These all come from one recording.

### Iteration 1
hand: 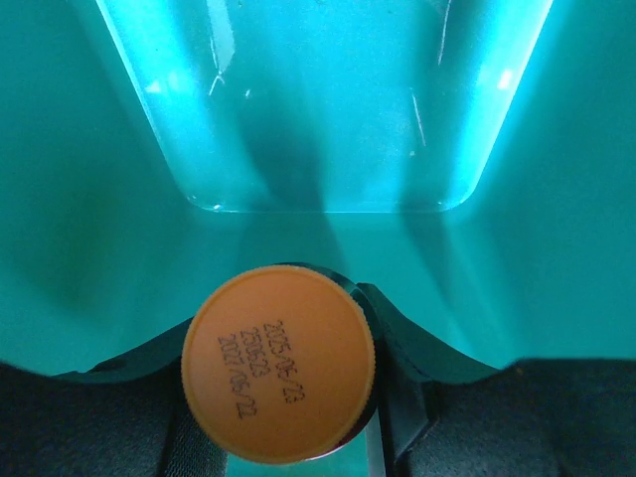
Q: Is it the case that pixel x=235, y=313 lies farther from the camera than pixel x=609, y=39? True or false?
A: False
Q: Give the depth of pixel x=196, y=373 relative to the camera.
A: 6cm
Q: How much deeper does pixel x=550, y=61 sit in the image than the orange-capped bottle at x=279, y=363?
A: 6cm
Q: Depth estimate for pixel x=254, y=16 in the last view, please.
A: 12cm

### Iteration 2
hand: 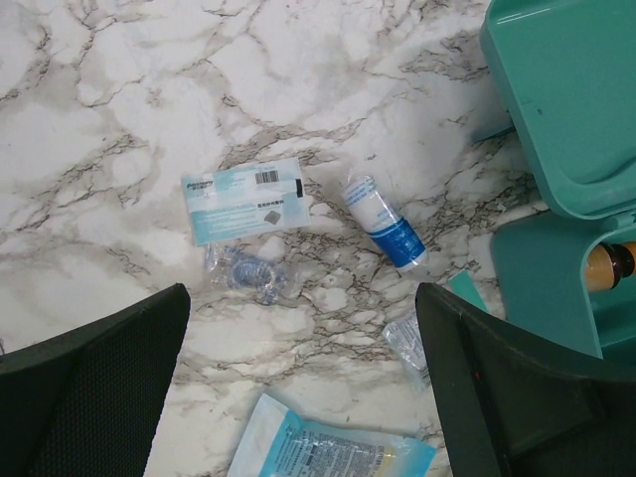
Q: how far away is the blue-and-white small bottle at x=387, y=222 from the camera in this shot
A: 31cm
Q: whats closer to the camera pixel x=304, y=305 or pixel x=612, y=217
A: Pixel x=612, y=217
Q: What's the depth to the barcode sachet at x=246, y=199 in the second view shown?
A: 33cm
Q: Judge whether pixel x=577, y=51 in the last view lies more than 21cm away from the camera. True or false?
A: True

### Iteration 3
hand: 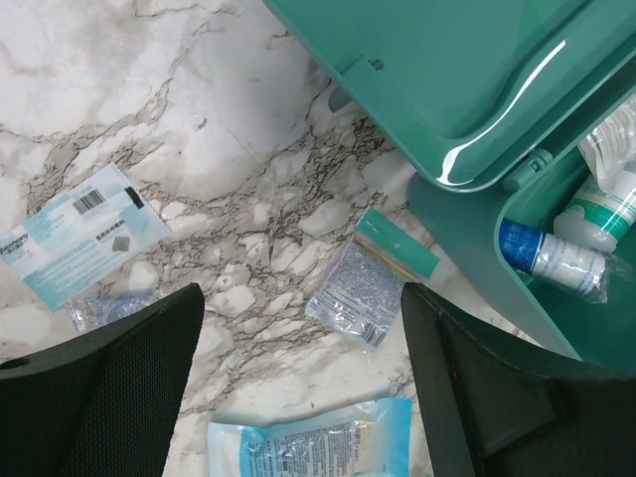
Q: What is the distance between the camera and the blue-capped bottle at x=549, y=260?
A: 27cm
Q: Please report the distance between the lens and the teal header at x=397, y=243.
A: 31cm

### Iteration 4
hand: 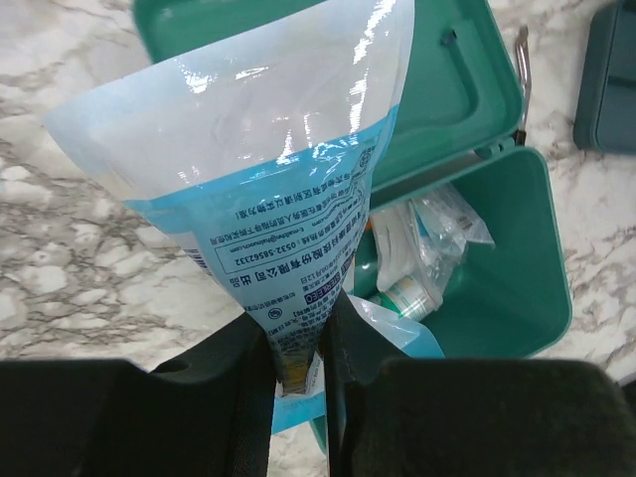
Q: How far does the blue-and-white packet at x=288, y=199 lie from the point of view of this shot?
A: 9cm

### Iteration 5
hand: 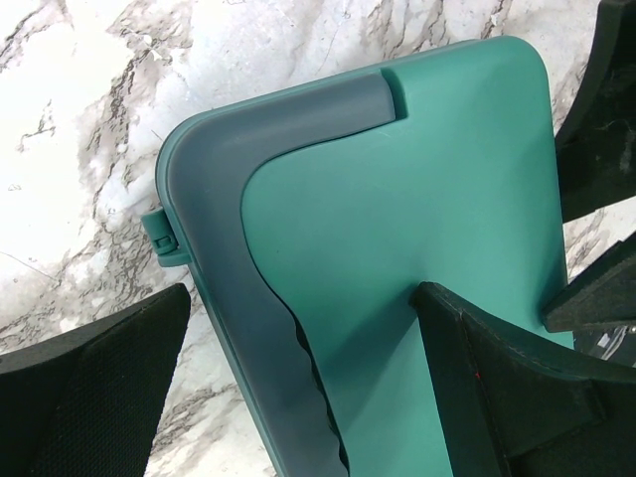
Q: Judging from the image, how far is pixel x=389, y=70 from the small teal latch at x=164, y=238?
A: 9cm
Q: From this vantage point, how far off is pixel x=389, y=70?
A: 13cm
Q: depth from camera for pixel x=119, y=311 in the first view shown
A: 14cm
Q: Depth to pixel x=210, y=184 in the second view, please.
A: 33cm
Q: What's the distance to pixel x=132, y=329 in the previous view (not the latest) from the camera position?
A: 32cm
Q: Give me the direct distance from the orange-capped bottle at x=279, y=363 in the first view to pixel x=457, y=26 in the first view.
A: 12cm
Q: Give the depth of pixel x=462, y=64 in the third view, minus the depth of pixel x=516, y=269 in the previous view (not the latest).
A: -13cm
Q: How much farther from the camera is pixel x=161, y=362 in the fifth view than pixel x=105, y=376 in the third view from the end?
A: 4cm
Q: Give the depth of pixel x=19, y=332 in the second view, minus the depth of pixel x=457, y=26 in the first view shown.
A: 21cm
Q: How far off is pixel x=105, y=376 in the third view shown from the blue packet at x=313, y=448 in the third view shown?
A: 28cm
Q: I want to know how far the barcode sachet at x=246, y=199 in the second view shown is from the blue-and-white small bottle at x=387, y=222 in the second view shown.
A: 12cm
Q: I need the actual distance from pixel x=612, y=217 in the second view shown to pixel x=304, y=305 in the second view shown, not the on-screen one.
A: 24cm
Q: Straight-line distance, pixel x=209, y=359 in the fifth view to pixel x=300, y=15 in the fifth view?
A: 25cm
